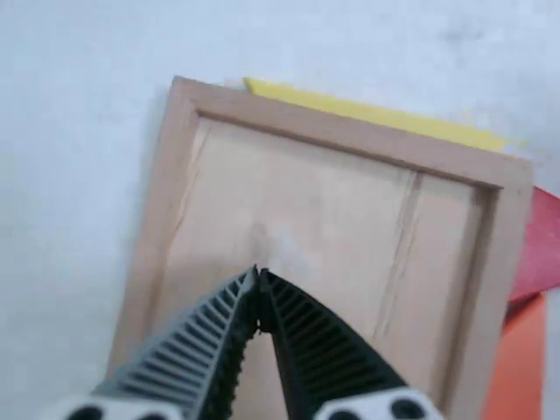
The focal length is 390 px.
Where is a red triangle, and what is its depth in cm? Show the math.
Location: (538, 245)
Edge pixels: (534, 294), (555, 196)
Span in pixels = √((555 − 534)² + (294 − 196)²) = 100 px
Real span ≈ 3.8 cm
Distance = focal length × real span / span in pixels = 390 × 3.8 / 100 = 14.8 cm
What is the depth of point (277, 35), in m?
0.165
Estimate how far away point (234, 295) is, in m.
0.117
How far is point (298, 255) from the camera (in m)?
0.153
